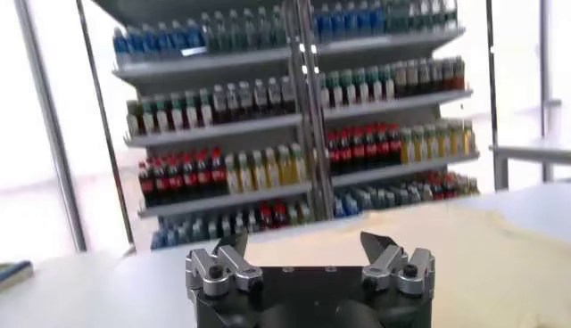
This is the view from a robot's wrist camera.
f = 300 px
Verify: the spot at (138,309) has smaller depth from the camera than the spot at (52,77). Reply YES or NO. YES
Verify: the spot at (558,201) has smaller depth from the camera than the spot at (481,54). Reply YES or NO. YES
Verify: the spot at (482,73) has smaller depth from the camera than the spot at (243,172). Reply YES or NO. NO
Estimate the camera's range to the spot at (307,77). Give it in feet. 4.7 ft
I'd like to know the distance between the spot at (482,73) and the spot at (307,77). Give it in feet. 5.4 ft
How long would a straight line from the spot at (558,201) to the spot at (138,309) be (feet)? 3.0 ft
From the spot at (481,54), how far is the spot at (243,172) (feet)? 6.7 ft
